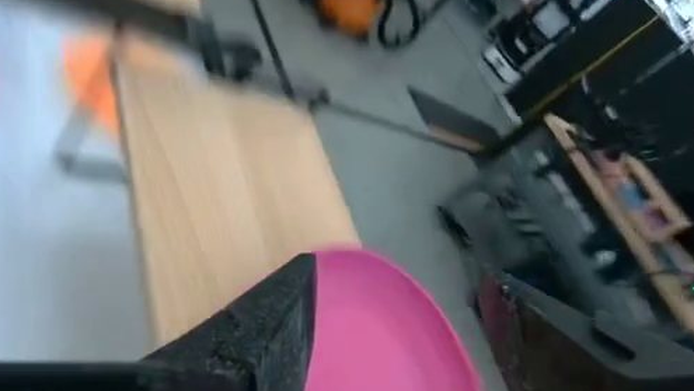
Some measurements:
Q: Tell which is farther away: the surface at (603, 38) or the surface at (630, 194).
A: The farther one is the surface at (603, 38).
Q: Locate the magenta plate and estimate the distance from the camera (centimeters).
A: (403, 356), 32 cm
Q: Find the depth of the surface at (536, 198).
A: That's 256 cm.
